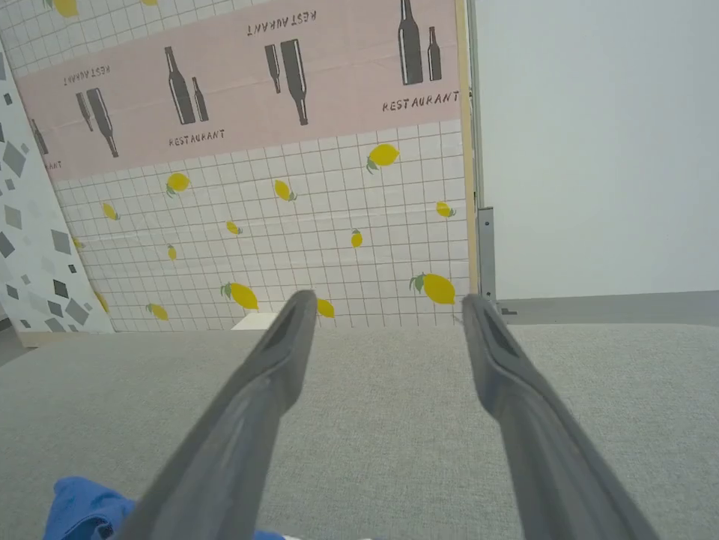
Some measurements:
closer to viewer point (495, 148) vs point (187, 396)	point (187, 396)
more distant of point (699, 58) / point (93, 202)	point (93, 202)
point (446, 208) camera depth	89.6 cm
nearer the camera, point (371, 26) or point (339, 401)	point (339, 401)
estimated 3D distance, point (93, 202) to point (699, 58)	168.4 cm
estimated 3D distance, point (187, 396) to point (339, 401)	17.4 cm
